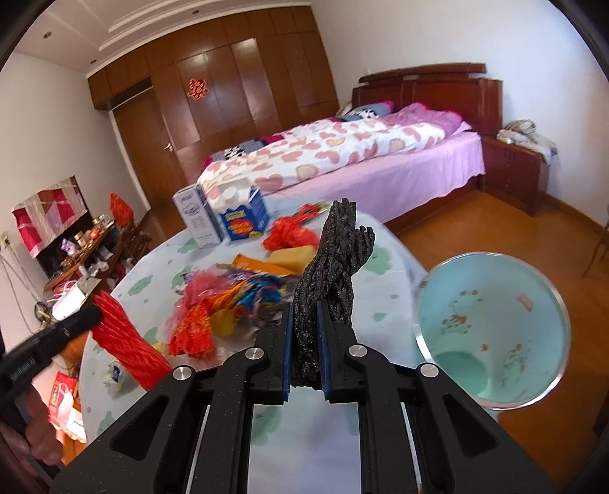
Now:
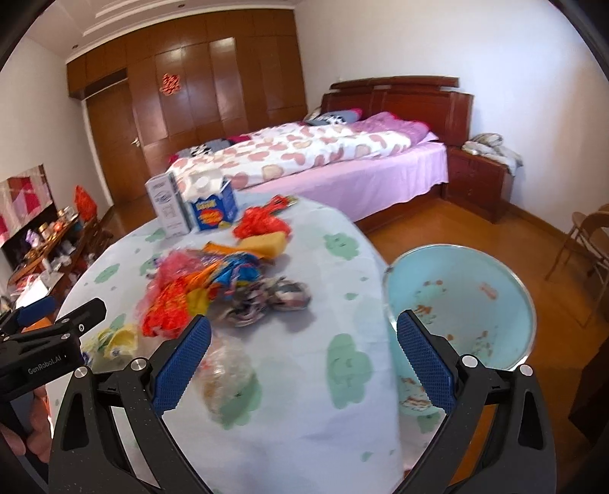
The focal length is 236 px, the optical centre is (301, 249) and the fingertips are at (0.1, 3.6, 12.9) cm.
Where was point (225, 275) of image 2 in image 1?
[248, 297]
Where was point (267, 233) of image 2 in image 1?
[296, 246]
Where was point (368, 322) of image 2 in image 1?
[396, 345]
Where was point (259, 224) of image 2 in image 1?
[288, 236]
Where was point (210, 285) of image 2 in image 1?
[234, 306]
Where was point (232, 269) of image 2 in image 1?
[255, 292]
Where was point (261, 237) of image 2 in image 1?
[290, 250]
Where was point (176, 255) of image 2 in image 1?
[202, 275]
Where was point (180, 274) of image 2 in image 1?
[205, 294]
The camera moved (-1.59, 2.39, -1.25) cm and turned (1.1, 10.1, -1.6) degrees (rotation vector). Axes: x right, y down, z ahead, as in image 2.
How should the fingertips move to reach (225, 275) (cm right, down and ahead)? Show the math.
In image 1: (248, 297)
Lens distortion: small
Corrected for the turn = (248, 297) rotated by (-1.1, -10.1, 1.6) degrees = (200, 303)
Disparity in y = 303 - 275 = 28 px
Pixels from centre = 303 - 249 = 54 px
Depth = (focal length * move down - pixels from centre * move ahead) / disparity = (236 * 2.39 - 54 * (-1.25)) / 28 = (564.04 - (-67.5)) / 28 = 631.54 / 28 = 22.6 cm
Right of the camera ≈ -7.6 cm
Down from the camera ≈ 2.6 cm
From the fingertips = (right, down, depth) - fingertips = (-7.6, 2.6, 22.6) - (0.1, 3.6, 12.9) = (-7.7, -1.0, 9.7) cm
Between the fingers? no
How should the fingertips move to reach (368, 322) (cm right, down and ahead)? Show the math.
In image 1: (396, 345)
Lens distortion: too large to triangulate
Depth by eye ≈ 21.2 cm
Right of the camera ≈ 6.5 cm
Down from the camera ≈ 7.1 cm
From the fingertips = (right, down, depth) - fingertips = (6.5, 7.1, 21.2) - (0.1, 3.6, 12.9) = (6.4, 3.5, 8.3) cm
Between the fingers? no
